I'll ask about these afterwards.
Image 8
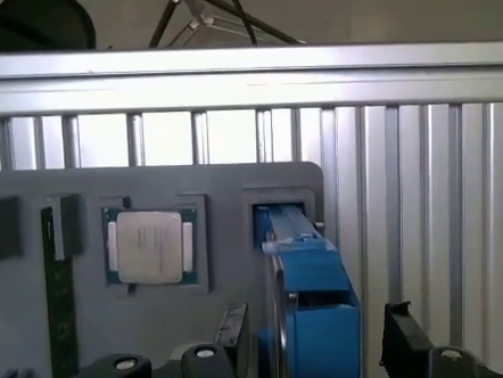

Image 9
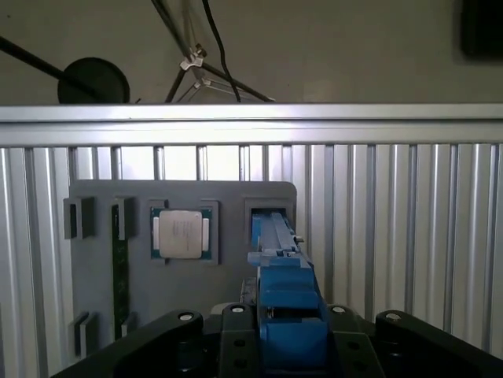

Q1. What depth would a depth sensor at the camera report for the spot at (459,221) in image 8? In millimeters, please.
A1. 286 millimeters

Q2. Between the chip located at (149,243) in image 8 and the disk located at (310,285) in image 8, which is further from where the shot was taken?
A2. the chip

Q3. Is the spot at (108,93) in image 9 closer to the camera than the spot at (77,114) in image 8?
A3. no

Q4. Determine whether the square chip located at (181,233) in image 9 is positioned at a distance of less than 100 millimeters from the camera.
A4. no

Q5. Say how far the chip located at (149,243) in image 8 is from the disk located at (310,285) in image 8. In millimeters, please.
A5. 156 millimeters

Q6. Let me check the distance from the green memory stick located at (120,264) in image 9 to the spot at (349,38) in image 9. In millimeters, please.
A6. 1129 millimeters

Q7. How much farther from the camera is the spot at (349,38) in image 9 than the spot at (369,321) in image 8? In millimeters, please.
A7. 812 millimeters

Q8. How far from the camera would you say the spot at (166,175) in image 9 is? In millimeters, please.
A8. 295 millimeters

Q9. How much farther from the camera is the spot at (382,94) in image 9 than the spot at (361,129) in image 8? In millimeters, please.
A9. 819 millimeters

